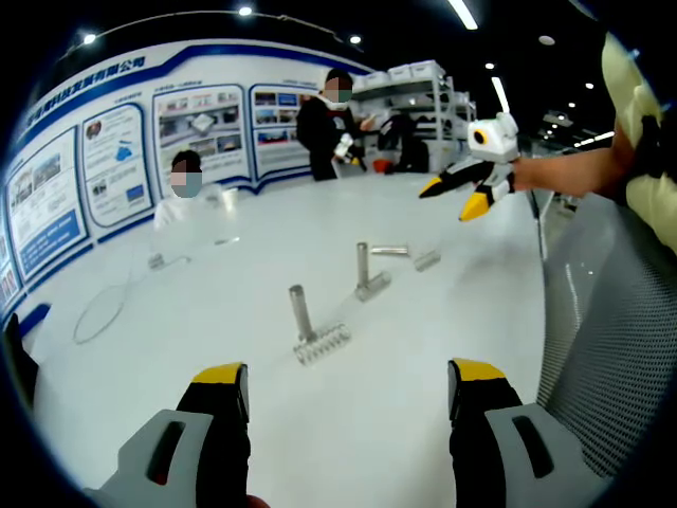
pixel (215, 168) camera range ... 177.7 centimeters
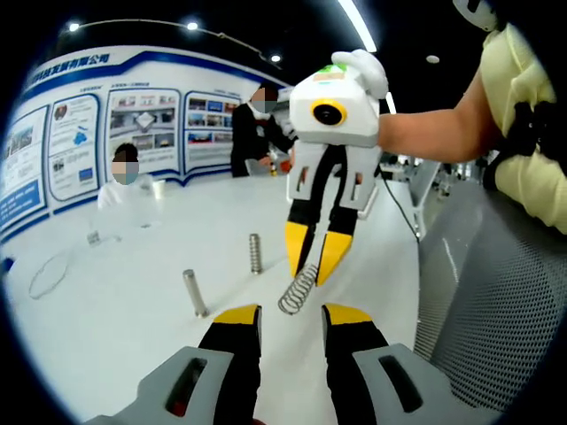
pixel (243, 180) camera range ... 122.1 centimeters
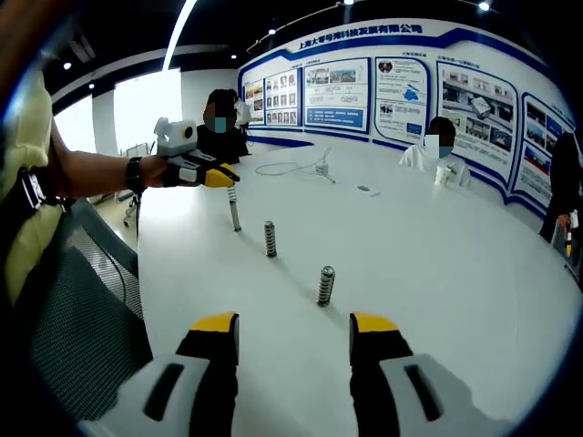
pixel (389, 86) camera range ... 154.4 centimeters
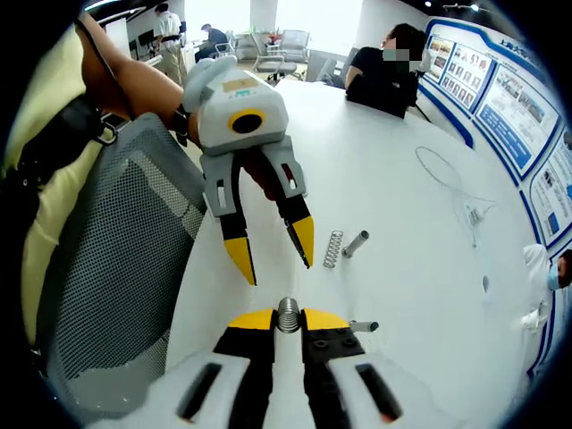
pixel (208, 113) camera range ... 10.3 centimeters
